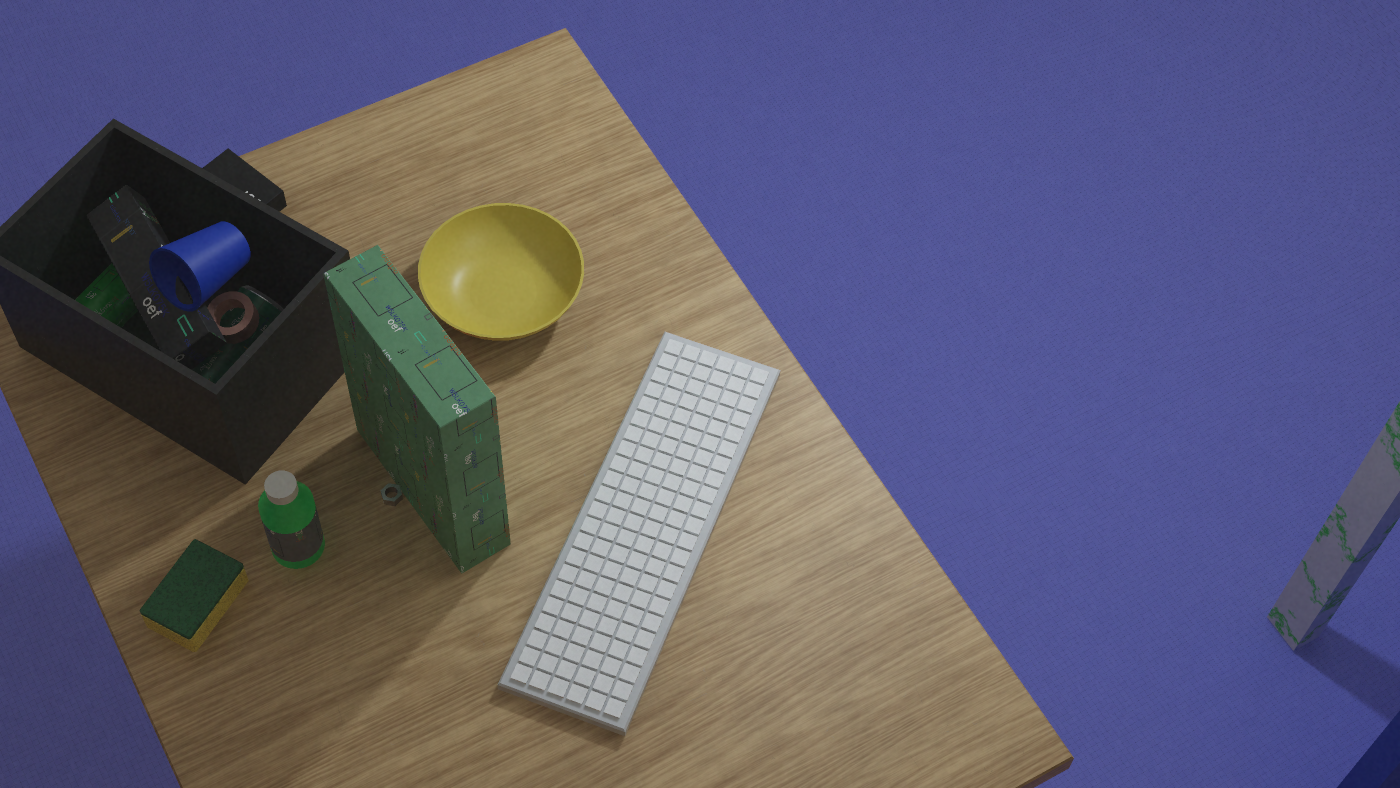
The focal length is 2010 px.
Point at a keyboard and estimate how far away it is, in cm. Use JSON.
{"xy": [640, 535], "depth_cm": 198.4}
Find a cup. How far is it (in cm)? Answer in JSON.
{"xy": [199, 263], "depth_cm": 193.7}
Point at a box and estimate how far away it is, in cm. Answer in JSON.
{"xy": [421, 407], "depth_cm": 176.0}
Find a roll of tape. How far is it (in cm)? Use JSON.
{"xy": [231, 303], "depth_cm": 202.1}
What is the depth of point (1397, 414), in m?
2.494
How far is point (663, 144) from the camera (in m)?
3.438
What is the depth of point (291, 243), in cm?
200.9
